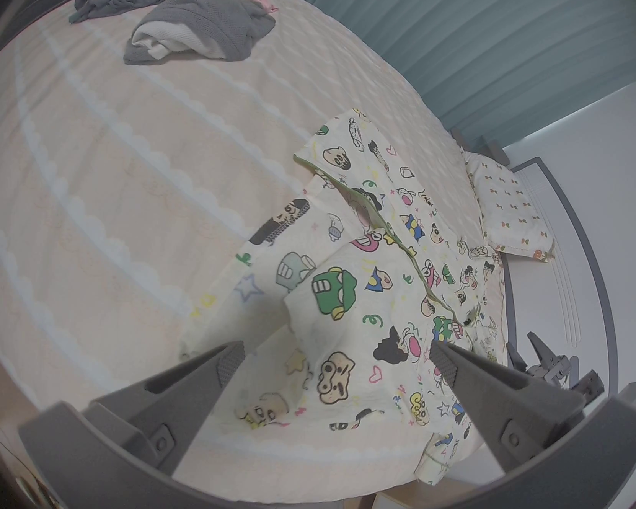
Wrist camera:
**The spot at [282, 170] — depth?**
20.1 centimetres, roughly.

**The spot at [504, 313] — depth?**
54.4 centimetres, roughly.

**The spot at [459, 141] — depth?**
106.1 centimetres, roughly.

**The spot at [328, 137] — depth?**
25.0 centimetres, roughly.

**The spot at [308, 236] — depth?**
19.2 centimetres, roughly.

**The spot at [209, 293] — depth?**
13.7 centimetres, roughly.

